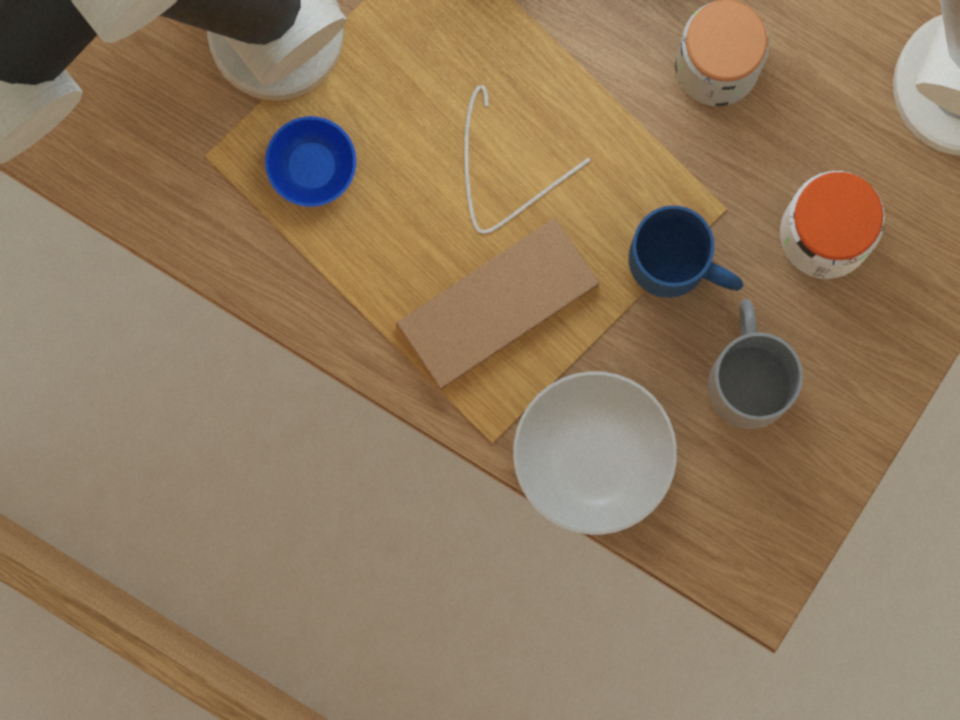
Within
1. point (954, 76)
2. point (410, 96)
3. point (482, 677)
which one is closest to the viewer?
point (954, 76)

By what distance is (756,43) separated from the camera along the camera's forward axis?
3.328m

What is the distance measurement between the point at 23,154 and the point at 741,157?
67.8 cm

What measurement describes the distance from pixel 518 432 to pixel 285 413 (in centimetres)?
96.2

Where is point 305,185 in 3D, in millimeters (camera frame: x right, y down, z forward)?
(-164, -164, 3440)

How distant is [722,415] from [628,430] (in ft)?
0.294

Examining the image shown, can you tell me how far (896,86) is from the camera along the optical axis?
3.431 m

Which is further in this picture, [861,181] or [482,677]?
[482,677]

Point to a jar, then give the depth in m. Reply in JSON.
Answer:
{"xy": [721, 52], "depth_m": 3.327}

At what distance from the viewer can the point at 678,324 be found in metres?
3.436

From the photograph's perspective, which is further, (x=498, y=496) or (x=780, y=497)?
(x=498, y=496)

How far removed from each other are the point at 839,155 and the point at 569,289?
28.9 centimetres

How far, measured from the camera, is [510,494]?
14.115 ft

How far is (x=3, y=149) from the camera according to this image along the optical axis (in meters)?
2.843

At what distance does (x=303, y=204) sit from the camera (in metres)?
3.411

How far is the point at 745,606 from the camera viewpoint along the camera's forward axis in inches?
134.23

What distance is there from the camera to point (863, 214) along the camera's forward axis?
3.320m

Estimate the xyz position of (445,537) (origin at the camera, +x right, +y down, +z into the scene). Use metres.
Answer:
(-0.041, 0.209, 4.297)
